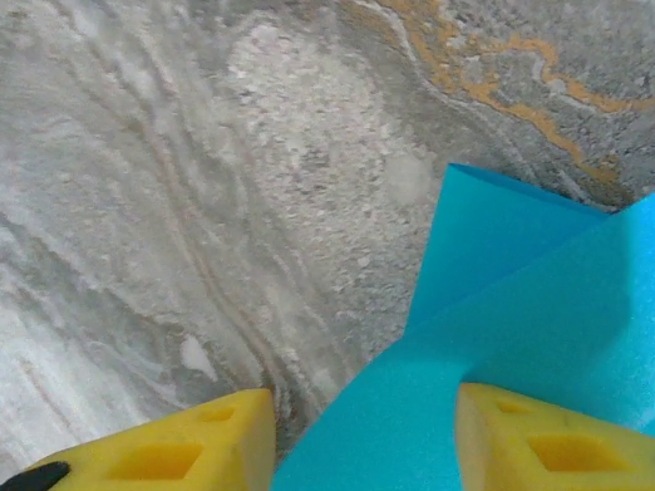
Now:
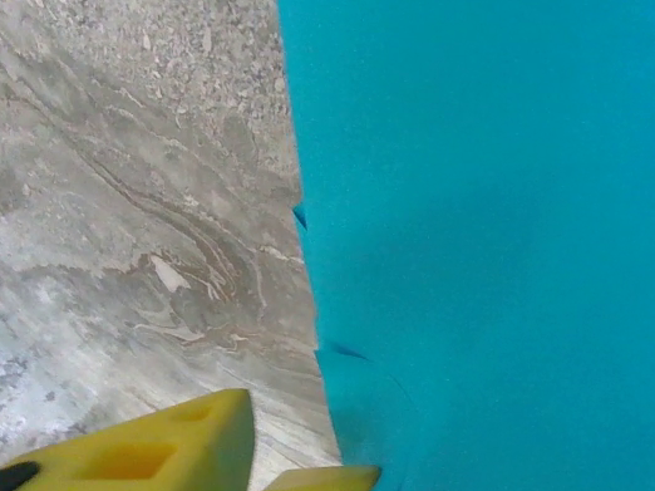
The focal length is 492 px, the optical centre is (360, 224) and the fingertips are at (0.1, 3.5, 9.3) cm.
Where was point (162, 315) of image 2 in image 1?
[149, 365]
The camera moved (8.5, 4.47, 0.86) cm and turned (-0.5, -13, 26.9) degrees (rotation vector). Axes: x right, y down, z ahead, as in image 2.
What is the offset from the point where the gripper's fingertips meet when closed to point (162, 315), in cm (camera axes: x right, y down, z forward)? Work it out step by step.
Match in image 1: (149, 365)
Lens distortion: small
Corrected for the turn = (149, 365) rotated by (0.5, 13, -26.9) degrees = (347, 404)
Shift in x = 347 - 162 = 185 px
Pixels from centre = 347 - 360 = -13 px
Depth = (focal length * move right - pixels from centre * move ahead) / shift = (492 * 8.5 - (-13) * 0.86) / 185 = (4182 - (-11.18)) / 185 = 4193.18 / 185 = 22.7 cm
Right of the camera = (x - centre x) * depth / focal length = (162 - 360) * 22.7 / 492 = -9.1 cm
Down from the camera = (y - centre y) * depth / focal length = (315 - 224) * 22.7 / 492 = 4.2 cm
From the fingertips = (right, down, depth) - fingertips = (-9.1, 4.2, 22.7) - (0.1, 3.5, 9.3) = (-9.2, 0.7, 13.4) cm
If I closed now, would that point be between the fingertips? no
